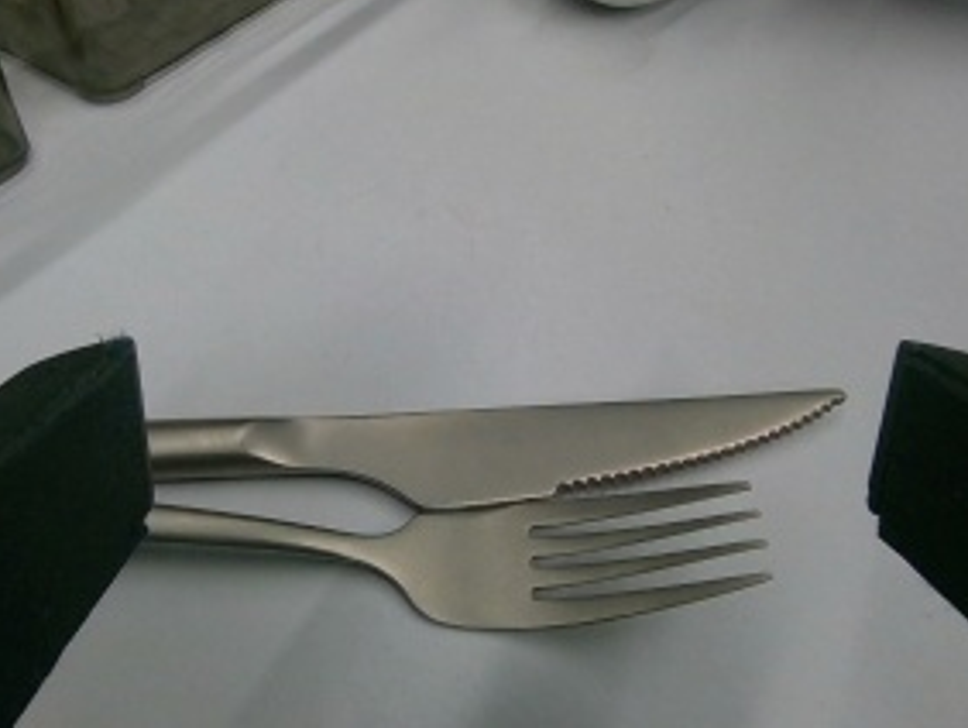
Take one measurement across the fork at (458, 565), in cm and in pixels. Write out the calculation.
Physical size ≈ 2.0 cm
Edge pixels: (456, 514), (461, 627)
Size in pixels = sqrt((461 - 456)^2 + (627 - 514)^2) = 113 px
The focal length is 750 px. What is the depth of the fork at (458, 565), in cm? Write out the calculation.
Distance from the camera = focal length * physical size / size in pixels = 750 * 2.0 / 113 = 13.3 cm
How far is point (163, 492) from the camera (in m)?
0.141
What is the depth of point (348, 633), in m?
0.129
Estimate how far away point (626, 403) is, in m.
0.162
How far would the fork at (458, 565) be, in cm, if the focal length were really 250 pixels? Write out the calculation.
Distance from the camera = focal length * physical size / size in pixels = 250 * 2.0 / 113 = 4.4 cm
